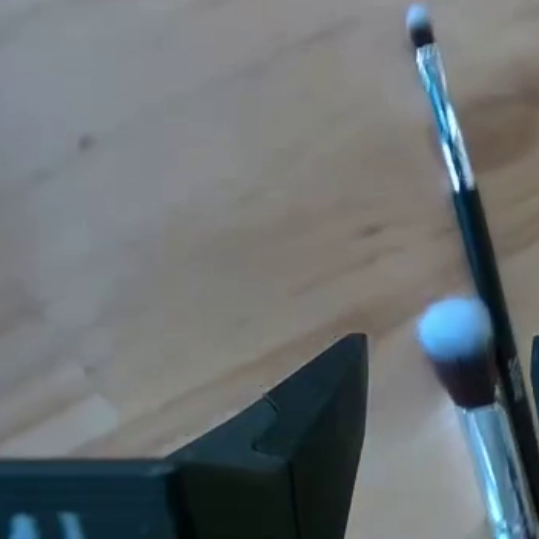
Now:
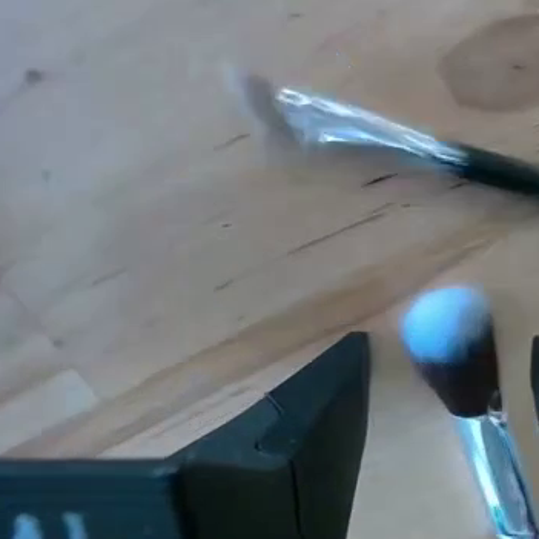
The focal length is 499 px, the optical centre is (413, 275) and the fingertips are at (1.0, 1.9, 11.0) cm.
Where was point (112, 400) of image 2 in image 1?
[135, 420]
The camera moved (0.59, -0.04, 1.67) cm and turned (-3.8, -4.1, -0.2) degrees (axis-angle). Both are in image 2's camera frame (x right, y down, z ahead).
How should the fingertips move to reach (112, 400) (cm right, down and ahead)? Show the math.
In image 1: (135, 420)
Lens distortion: small
Corrected for the turn = (135, 420) rotated by (3.8, 4.1, 0.2) degrees = (184, 379)
Parallax in x = 184 - 112 = 72 px
Pixels from centre = 184 - 413 = -229 px
Depth = (focal length × move right - pixels from centre × move ahead) / parallax = (499 × 0.59 - (-229) × 1.67) / 72 = (294.41 - (-382.43)) / 72 = 676.84 / 72 = 9.4 cm
Right of the camera = (x - centre x) × depth / focal length = (112 - 413) × 9.4 / 499 = -5.7 cm
Down from the camera = (y - centre y) × depth / focal length = (400 - 275) × 9.4 / 499 = 2.4 cm
Offset = (right, down, depth) - fingertips = (-5.7, 2.4, 9.4) - (1.0, 1.9, 11.0) = (-6.7, 0.5, -1.6) cm
If I closed now, would that point be between the fingertips? no
